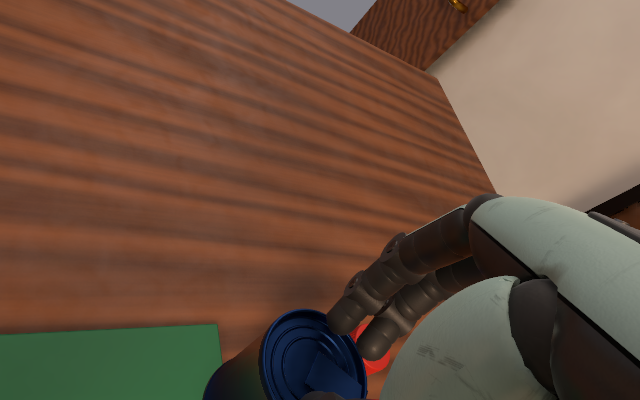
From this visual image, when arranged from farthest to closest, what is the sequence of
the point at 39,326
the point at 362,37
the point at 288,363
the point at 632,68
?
the point at 362,37 → the point at 632,68 → the point at 39,326 → the point at 288,363

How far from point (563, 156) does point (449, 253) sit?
1.193m

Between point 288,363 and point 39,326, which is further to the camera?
point 39,326

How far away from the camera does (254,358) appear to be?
14.7 cm

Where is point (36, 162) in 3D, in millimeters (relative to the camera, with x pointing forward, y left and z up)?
(368, 242, 32)

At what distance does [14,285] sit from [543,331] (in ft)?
1.164

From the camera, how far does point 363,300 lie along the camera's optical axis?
0.154 meters

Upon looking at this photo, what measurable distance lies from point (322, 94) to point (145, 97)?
1.049ft

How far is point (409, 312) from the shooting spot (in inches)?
6.24

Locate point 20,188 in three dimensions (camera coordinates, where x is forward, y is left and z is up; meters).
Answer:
(0.349, 0.242, 0.009)

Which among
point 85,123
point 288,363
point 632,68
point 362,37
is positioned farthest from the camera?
point 362,37

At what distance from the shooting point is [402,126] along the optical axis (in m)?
0.848

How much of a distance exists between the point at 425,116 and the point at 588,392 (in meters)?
0.935

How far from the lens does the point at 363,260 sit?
0.562 meters

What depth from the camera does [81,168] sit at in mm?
390

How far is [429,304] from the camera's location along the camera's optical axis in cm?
15.7

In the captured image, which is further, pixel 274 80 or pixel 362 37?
pixel 362 37

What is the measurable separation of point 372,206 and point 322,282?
0.182m

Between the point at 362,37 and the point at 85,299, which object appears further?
the point at 362,37

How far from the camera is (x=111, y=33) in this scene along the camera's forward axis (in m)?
0.502

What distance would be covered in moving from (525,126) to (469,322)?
4.302 ft

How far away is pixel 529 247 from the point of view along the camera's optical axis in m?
0.081

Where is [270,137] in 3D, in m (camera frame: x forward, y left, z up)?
(0.579, 0.066, 0.084)
